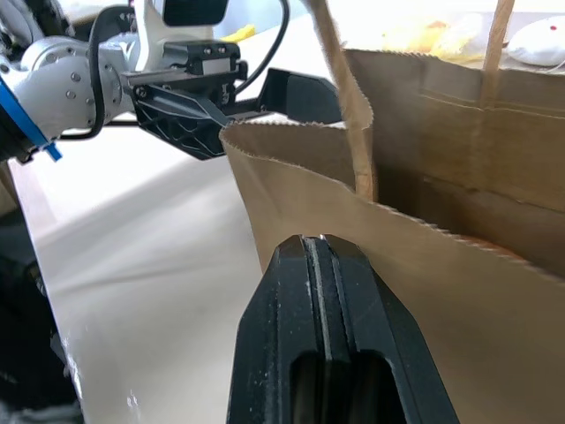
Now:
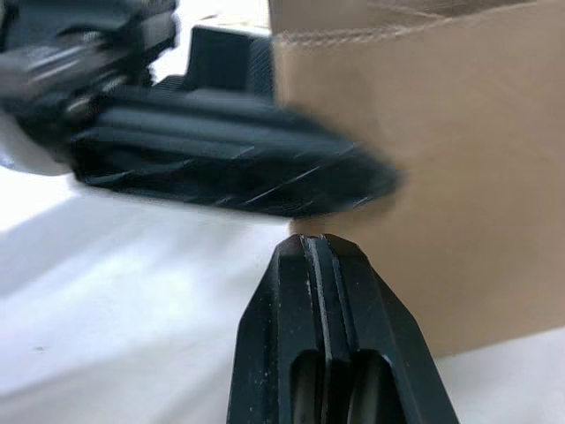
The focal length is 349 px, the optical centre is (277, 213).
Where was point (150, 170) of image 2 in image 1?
moved
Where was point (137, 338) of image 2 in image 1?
hidden
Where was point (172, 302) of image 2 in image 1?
hidden
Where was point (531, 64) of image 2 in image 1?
out of view
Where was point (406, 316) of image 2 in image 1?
on the gripper
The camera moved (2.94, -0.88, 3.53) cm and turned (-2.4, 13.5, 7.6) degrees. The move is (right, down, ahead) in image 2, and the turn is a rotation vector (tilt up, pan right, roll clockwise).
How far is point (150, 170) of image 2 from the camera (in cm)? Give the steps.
Same point in image 1: it moved, so can't triangulate
Estimated depth ≈ 8.1 cm
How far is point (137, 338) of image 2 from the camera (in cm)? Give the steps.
Same point in image 1: hidden, so can't triangulate
Estimated depth ≈ 17.2 cm
